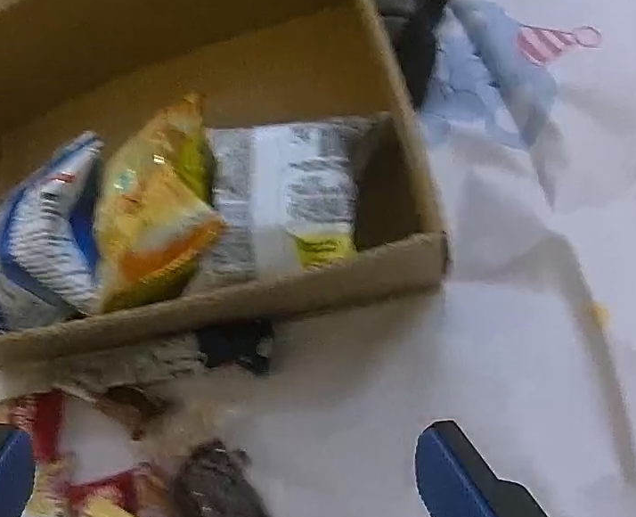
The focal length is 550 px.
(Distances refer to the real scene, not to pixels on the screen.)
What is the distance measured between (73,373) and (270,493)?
12.3 cm

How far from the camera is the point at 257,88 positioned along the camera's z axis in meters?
0.304

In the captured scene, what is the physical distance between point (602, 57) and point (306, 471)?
0.859 feet

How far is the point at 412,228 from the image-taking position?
25.7 cm

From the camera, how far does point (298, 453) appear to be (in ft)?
0.740

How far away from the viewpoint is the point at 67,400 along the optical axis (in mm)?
270

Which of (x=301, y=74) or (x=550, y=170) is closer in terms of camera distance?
(x=550, y=170)

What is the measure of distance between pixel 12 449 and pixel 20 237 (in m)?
0.187

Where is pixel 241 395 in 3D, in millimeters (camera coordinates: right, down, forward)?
(-34, 63, 246)

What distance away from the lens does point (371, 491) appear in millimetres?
209

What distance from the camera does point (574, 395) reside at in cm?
20.1

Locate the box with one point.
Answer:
[159,327]

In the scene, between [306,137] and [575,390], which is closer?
[575,390]

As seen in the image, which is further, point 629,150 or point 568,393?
point 629,150

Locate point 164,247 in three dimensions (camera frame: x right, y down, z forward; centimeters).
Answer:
(-6.4, -0.5, 22.5)

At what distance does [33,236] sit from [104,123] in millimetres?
110

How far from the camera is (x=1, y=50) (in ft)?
0.883

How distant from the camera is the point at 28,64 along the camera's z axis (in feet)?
0.947
